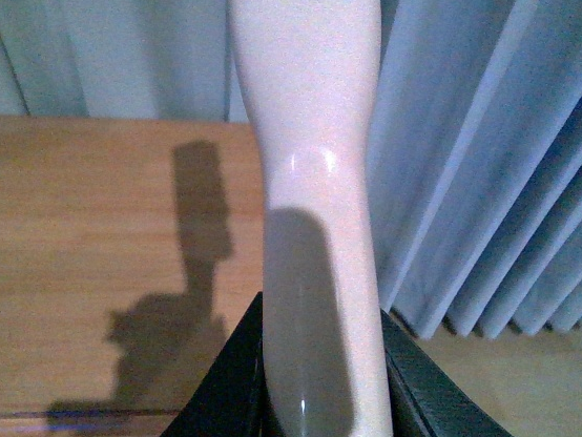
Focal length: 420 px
nearer the camera? the spot at pixel (x=304, y=170) or the spot at pixel (x=130, y=271)
Answer: Out of the spot at pixel (x=304, y=170) and the spot at pixel (x=130, y=271), closest to the camera is the spot at pixel (x=304, y=170).
nearer the camera? the spot at pixel (x=90, y=250) or the spot at pixel (x=404, y=381)
Answer: Out of the spot at pixel (x=90, y=250) and the spot at pixel (x=404, y=381), closest to the camera is the spot at pixel (x=404, y=381).
nearer the camera? the spot at pixel (x=73, y=155) or the spot at pixel (x=418, y=182)
Answer: Out of the spot at pixel (x=73, y=155) and the spot at pixel (x=418, y=182), closest to the camera is the spot at pixel (x=73, y=155).
What depth does the camera see the spot at pixel (x=451, y=146) at?
Answer: The estimated depth of the spot at pixel (x=451, y=146) from the camera is 0.576 metres.
